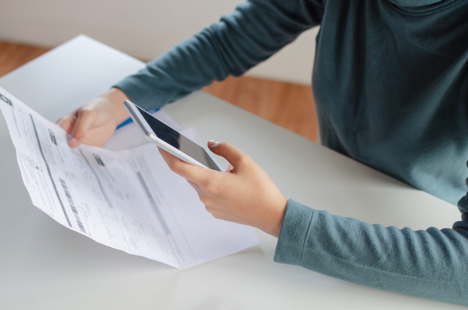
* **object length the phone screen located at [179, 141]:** 118 mm
